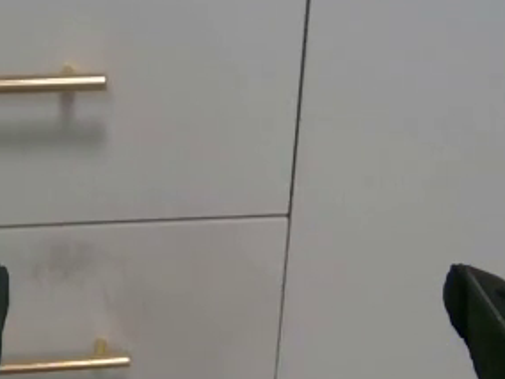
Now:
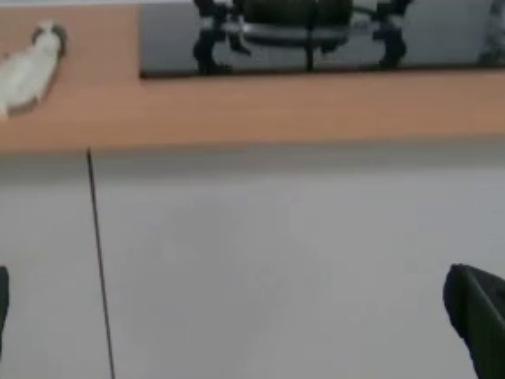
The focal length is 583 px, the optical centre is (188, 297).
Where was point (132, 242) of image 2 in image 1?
[363, 8]
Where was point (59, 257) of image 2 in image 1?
[281, 23]
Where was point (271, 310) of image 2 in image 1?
[487, 113]
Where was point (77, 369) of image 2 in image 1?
[266, 182]
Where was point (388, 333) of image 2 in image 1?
out of view
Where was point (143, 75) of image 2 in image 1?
out of view
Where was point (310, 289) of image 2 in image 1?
out of view
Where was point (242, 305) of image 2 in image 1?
[460, 103]
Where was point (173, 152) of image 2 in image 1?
out of view
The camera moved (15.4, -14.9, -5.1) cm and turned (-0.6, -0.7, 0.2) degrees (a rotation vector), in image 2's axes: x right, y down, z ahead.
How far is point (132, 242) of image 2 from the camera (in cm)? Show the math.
Same point in image 1: (363, 8)
Lens distortion: small
Corrected for the turn = (363, 8) rotated by (0.6, 0.7, -0.2) degrees = (371, -1)
Disparity in y = -1 - 242 = -243 px
Pixels from centre = -1 - 297 = -298 px
Depth = (focal length * move down - pixels from centre * move ahead) / disparity = (583 * (-14.9) - (-298) * (-5.1)) / (-243) = (-8686.7 - 1519.8) / (-243) = -10206.5 / (-243) = 42.0 cm
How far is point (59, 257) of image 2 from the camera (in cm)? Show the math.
Same point in image 1: (281, 23)
Lens distortion: small
Corrected for the turn = (281, 23) rotated by (0.6, 0.7, -0.2) degrees = (288, 15)
Disparity in y = 15 - 257 = -242 px
Pixels from centre = 15 - 297 = -282 px
Depth = (focal length * move down - pixels from centre * move ahead) / disparity = (583 * (-14.9) - (-282) * (-5.1)) / (-242) = (-8686.7 - 1438.2) / (-242) = -10124.9 / (-242) = 41.8 cm
